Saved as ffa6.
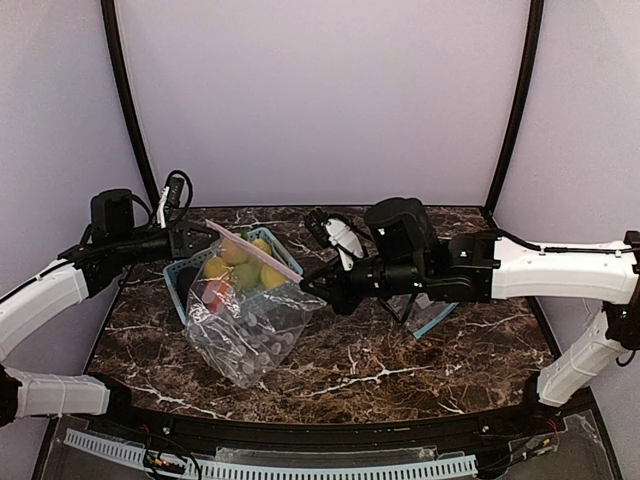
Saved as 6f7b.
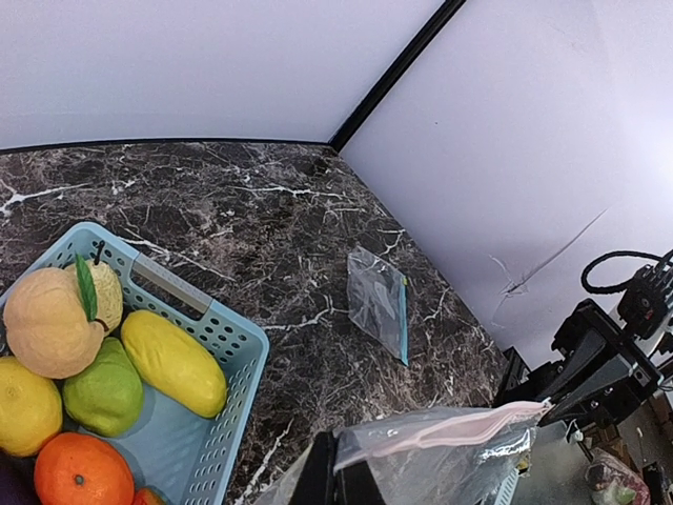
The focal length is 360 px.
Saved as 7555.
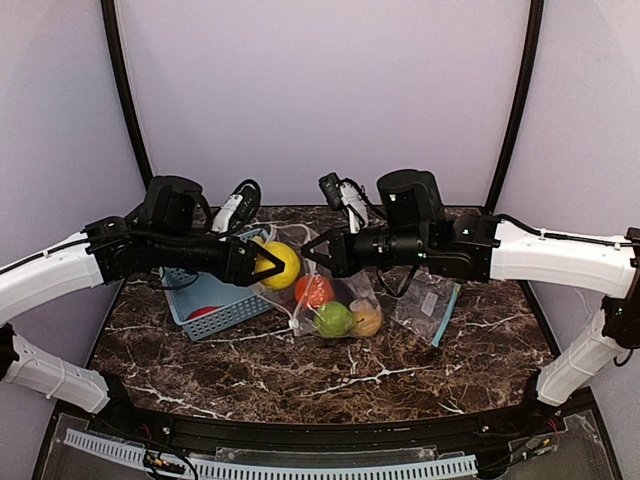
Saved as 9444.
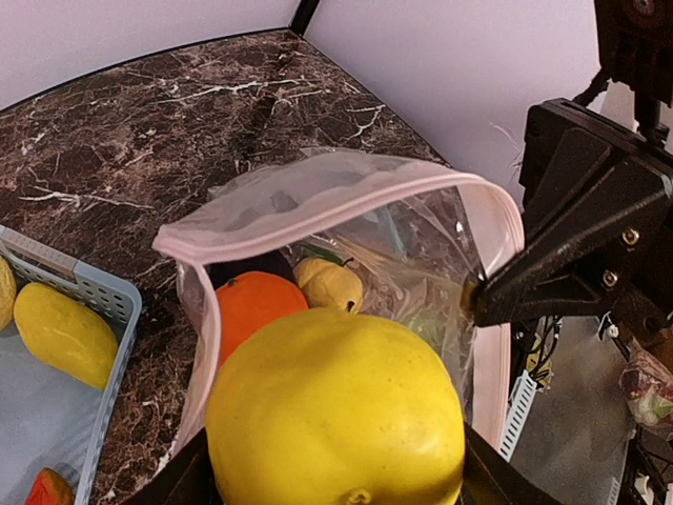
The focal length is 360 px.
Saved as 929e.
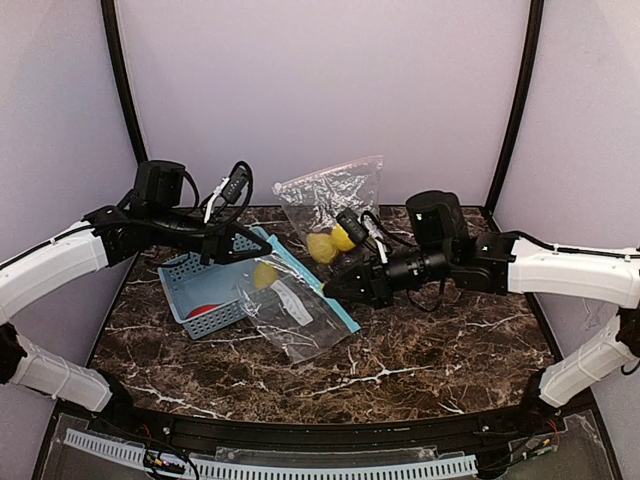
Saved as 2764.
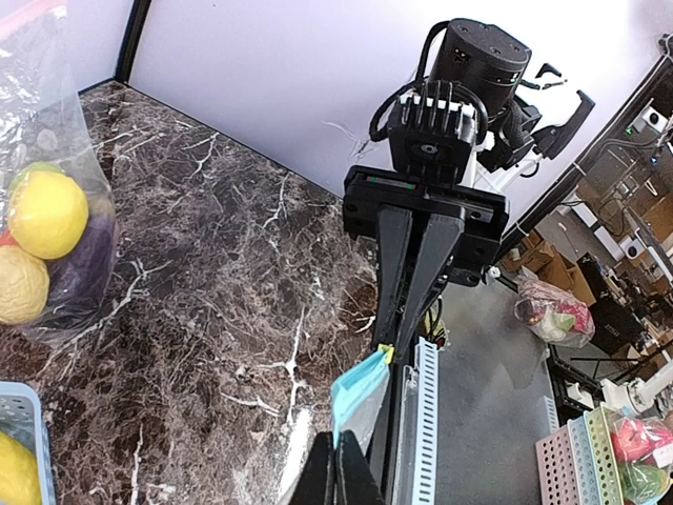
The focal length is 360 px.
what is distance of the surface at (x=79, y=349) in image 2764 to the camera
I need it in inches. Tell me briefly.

Somewhere near 12.2 in.

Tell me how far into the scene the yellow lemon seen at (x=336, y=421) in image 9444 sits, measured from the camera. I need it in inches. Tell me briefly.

About 2.6 in.

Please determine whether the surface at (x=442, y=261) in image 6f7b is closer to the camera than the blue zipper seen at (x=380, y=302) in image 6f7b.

no

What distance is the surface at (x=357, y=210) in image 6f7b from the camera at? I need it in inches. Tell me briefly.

Depth: 30.5 in.

